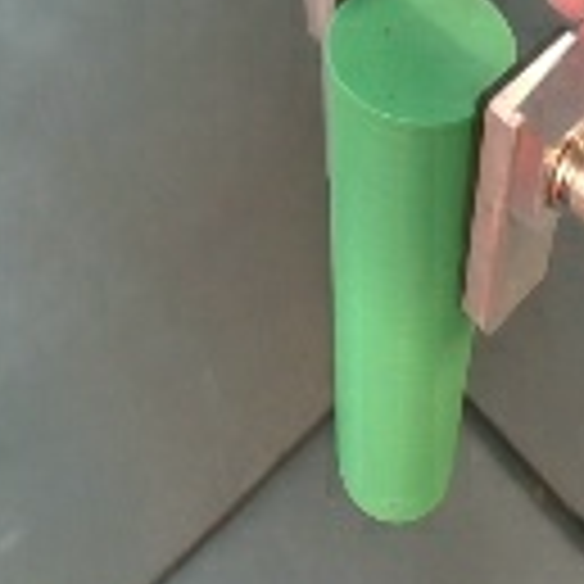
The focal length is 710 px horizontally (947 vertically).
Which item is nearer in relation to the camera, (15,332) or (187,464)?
(15,332)

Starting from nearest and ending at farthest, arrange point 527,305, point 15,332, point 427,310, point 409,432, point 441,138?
point 441,138, point 427,310, point 409,432, point 15,332, point 527,305

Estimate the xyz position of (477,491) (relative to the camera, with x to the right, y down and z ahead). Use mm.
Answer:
(93, 75, 343)

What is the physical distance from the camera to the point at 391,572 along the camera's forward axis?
1.078 feet

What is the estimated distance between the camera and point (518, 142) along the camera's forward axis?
111mm

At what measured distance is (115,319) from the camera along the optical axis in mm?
333

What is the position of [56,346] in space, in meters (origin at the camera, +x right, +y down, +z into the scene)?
(-0.101, 0.018, 0.324)

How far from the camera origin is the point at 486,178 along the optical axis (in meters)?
0.119

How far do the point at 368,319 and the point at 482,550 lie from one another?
212 millimetres

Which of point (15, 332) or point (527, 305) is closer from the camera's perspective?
point (15, 332)

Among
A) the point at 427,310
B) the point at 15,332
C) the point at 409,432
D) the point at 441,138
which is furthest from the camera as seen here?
the point at 15,332

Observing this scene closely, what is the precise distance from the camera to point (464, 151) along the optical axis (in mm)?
122

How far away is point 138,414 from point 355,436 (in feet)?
0.594

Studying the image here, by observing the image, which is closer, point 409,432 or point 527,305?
point 409,432

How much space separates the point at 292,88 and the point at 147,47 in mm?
71

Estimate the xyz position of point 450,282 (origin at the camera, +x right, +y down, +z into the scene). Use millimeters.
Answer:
(32, -1, 140)

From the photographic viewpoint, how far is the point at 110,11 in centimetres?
33.4

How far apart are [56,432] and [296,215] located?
0.136m

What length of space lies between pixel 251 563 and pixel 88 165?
157mm

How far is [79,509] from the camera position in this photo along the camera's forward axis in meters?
0.326

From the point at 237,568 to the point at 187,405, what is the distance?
2.51 inches

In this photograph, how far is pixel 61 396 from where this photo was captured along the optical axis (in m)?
0.324

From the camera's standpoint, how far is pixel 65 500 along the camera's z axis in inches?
12.75
